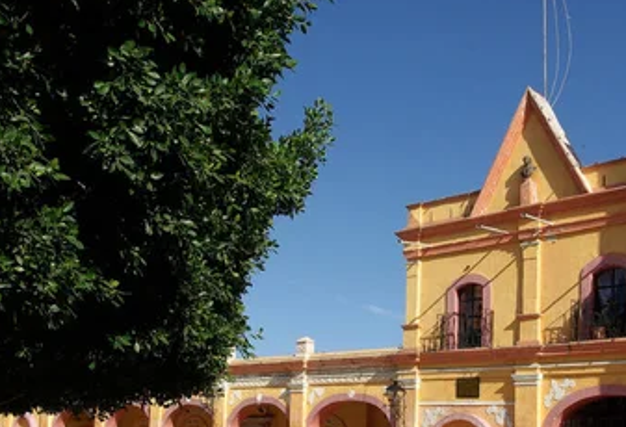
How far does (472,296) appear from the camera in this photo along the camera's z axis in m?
25.3

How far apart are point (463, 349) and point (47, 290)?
19.1 meters

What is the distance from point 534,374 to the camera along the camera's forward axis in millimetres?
22707

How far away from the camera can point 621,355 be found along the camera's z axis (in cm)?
2102

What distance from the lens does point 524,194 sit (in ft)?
79.0

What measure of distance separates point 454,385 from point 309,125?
16.1 m

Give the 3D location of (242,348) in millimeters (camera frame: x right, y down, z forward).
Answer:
(-636, 1226, 9455)

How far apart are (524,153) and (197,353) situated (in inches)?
682

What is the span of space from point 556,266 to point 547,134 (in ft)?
10.9

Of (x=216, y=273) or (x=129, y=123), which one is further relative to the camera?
(x=216, y=273)

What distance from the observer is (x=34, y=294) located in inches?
258

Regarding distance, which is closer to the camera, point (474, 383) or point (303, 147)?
point (303, 147)

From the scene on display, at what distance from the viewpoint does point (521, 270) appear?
78.2ft

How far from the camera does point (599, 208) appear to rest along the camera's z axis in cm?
2227

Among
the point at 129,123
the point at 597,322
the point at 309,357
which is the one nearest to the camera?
the point at 129,123

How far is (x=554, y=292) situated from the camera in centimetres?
2304

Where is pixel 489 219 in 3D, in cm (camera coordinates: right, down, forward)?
(429, 16, 2476)

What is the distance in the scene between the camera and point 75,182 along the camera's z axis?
23.3 ft

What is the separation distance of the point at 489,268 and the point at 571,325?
9.66 feet

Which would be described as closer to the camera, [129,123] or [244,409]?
[129,123]

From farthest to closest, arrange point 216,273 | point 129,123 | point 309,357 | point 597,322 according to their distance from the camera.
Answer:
point 309,357 > point 597,322 > point 216,273 > point 129,123

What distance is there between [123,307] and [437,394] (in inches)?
723

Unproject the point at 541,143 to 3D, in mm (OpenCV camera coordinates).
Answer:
(5496, -1676, 24394)
